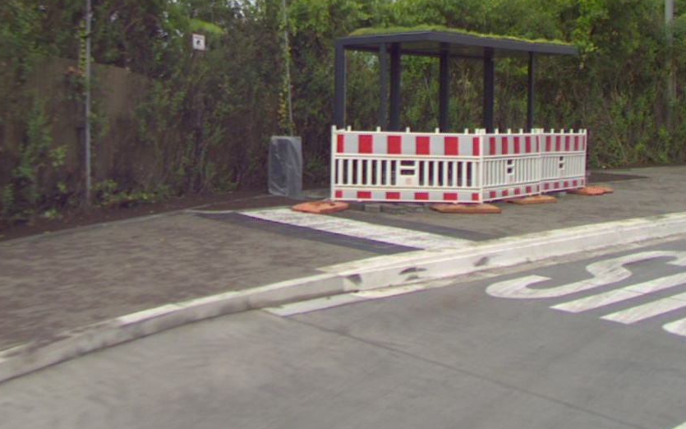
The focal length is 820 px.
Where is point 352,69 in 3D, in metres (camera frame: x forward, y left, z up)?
(15.58, -0.16, 2.63)

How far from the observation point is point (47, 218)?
27.6ft

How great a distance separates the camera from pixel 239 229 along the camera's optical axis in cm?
909

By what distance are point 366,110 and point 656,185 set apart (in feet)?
18.6

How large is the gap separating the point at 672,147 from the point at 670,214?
1396 centimetres

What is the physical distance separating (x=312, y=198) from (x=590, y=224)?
3.49 metres

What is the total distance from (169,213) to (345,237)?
2.40 m

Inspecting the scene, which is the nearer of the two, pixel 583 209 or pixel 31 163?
pixel 31 163

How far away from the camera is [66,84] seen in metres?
8.89

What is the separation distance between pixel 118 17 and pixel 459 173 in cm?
948

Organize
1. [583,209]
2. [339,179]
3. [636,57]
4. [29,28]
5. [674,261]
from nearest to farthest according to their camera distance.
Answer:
[29,28] < [674,261] < [583,209] < [339,179] < [636,57]

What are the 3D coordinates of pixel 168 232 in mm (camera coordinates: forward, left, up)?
(8583, 1854, -198)

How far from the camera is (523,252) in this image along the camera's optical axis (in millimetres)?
9146

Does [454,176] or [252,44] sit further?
[454,176]

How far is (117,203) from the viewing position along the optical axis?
9832 mm

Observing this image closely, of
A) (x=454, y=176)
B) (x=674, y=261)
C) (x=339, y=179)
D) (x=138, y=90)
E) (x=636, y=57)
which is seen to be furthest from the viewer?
(x=636, y=57)

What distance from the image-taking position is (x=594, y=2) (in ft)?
72.8

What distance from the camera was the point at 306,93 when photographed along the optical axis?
1462cm

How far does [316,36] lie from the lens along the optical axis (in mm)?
14394

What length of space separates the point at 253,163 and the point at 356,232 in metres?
4.07

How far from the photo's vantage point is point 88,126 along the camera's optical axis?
9.20 metres

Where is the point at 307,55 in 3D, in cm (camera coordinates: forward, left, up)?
(1423, 61, 265)

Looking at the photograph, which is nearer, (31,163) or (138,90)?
(31,163)
